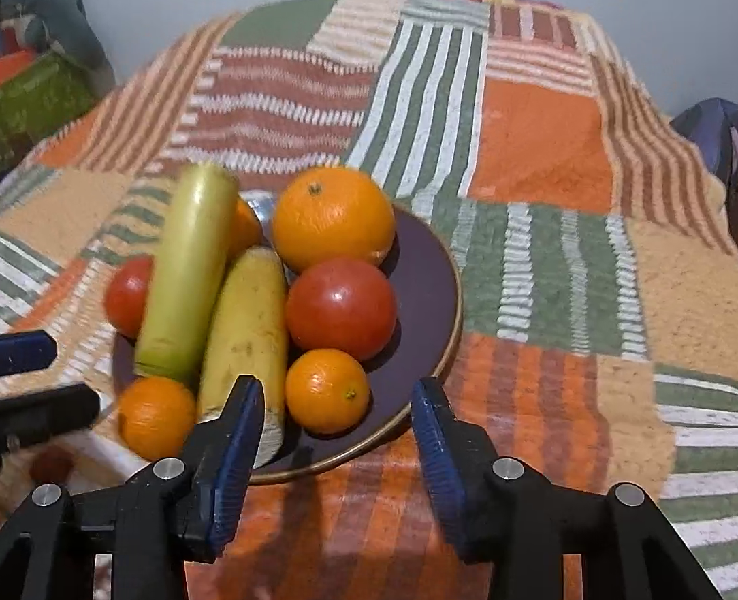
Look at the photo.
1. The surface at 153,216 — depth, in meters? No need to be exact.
~0.31 m
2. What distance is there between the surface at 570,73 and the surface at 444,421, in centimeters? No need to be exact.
~43 cm
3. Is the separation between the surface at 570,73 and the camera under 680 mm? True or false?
true
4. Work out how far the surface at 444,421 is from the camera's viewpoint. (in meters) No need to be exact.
~0.10 m
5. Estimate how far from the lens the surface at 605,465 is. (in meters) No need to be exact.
~0.14 m
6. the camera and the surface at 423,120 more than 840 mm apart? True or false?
false
